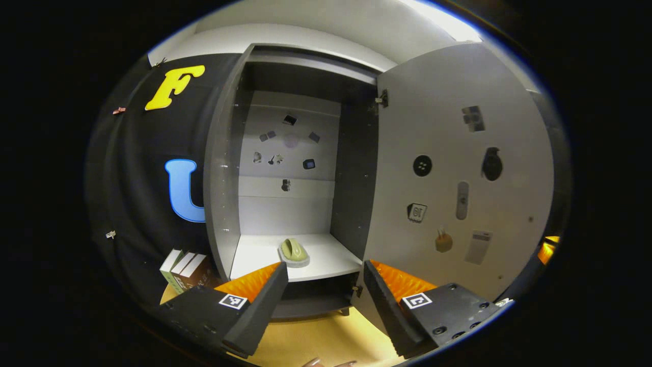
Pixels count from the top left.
farther target (the white shelf located at (330, 260), the grey cabinet located at (223, 168)): white shelf
farther target (point (331, 234), point (302, 105)): point (331, 234)
farther target (point (429, 242), point (281, 232)): point (281, 232)
farther target (point (379, 94), point (280, 177)): point (280, 177)
point (427, 105) depth (from camera) (inches): 8.8
the grey cabinet located at (223, 168) to the white shelf located at (330, 260) straight line (inches): 16.0
point (427, 105)–point (302, 105) distance (inches): 19.4
Euclidean point (331, 234)–point (280, 177) (inches): 13.6
